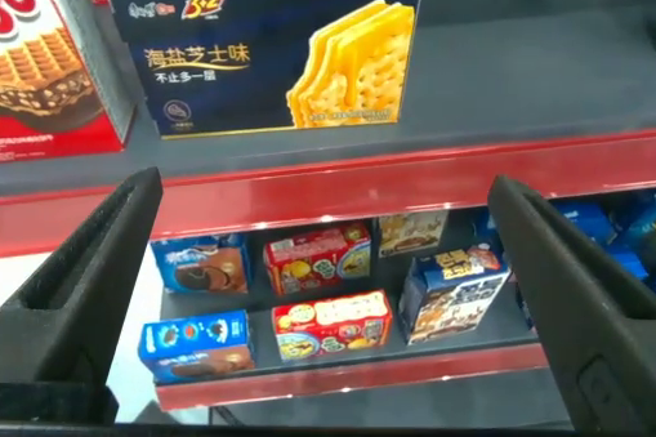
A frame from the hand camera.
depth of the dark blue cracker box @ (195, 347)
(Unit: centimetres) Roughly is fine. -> I'd estimate 52 centimetres.
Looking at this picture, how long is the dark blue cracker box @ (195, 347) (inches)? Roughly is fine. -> Roughly 5 inches.
